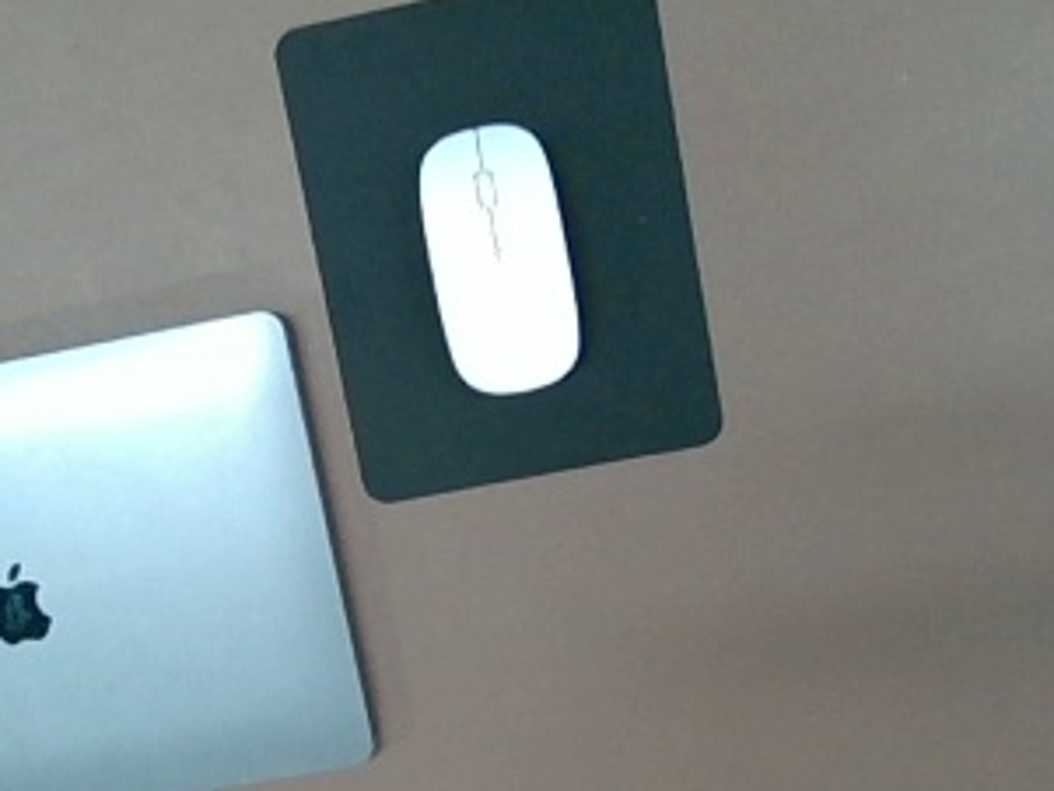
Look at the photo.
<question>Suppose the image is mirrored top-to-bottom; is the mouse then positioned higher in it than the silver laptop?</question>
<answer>no</answer>
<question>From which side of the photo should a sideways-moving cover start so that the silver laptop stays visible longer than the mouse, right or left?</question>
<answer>right</answer>
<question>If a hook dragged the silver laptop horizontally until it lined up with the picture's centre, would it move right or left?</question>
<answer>right</answer>
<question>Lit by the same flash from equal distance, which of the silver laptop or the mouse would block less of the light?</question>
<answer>the mouse</answer>
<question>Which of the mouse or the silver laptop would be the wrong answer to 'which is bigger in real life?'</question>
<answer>the mouse</answer>
